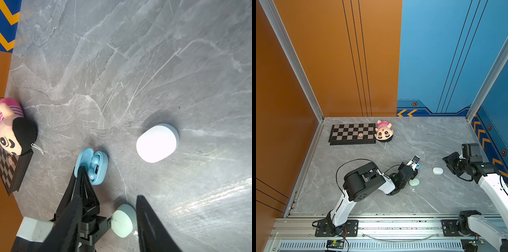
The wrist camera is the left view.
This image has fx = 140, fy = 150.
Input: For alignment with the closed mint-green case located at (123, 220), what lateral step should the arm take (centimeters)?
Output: 2.8 centimeters right or so.
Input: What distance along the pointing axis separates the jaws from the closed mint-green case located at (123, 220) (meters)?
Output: 0.087 meters or so.
